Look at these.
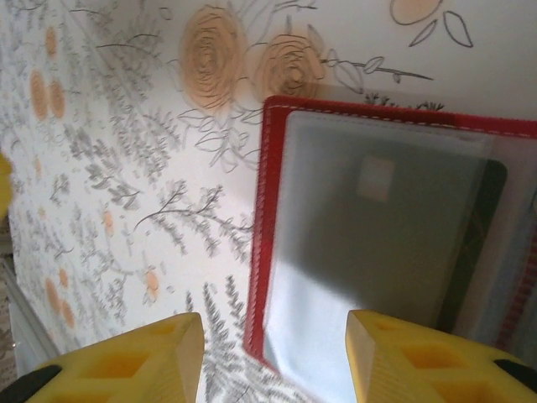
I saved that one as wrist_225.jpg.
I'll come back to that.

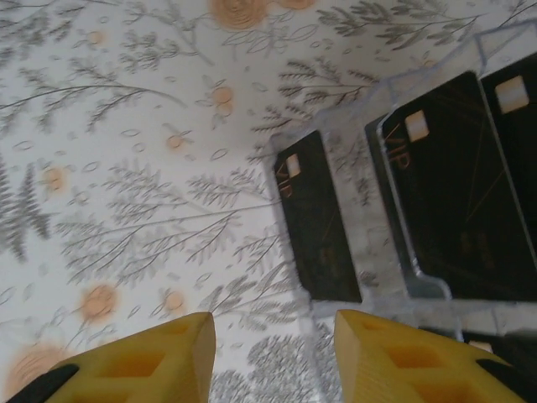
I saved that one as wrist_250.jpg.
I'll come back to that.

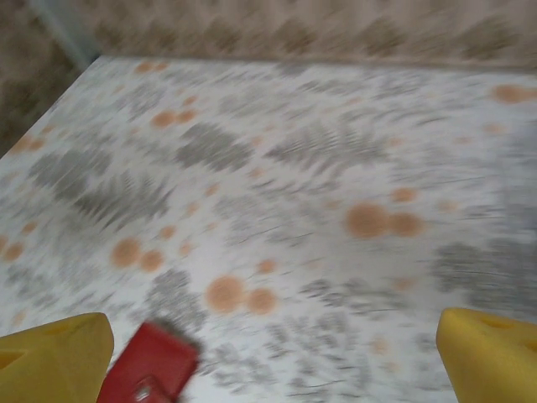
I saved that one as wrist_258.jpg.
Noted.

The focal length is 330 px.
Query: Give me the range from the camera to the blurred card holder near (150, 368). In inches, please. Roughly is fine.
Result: The distance from the camera to the blurred card holder near (150, 368) is 12 inches.
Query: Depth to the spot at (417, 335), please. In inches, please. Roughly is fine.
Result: From the viewpoint of this photo, the spot at (417, 335) is 12 inches away.
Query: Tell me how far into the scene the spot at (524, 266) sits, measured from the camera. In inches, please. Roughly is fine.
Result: The distance from the camera to the spot at (524, 266) is 12 inches.
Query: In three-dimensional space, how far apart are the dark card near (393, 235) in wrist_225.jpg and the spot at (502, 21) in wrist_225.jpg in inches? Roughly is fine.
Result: The spot at (502, 21) in wrist_225.jpg lies at a distance from the dark card near (393, 235) in wrist_225.jpg of about 2 inches.
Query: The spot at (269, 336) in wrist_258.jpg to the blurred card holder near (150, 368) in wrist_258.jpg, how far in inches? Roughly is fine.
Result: The 3D distance between the spot at (269, 336) in wrist_258.jpg and the blurred card holder near (150, 368) in wrist_258.jpg comes to 5 inches.
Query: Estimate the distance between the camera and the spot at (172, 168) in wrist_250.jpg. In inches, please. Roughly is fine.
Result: Seen from the camera, the spot at (172, 168) in wrist_250.jpg lies at a depth of 8 inches.
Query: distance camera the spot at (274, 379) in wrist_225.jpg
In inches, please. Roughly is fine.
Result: In camera coordinates, the spot at (274, 379) in wrist_225.jpg has a depth of 5 inches.
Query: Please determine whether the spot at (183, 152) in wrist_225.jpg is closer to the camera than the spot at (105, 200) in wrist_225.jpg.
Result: yes
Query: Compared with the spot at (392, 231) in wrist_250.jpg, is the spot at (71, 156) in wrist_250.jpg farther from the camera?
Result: yes
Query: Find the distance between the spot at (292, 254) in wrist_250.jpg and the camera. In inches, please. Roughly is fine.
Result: Seen from the camera, the spot at (292, 254) in wrist_250.jpg lies at a depth of 8 inches.
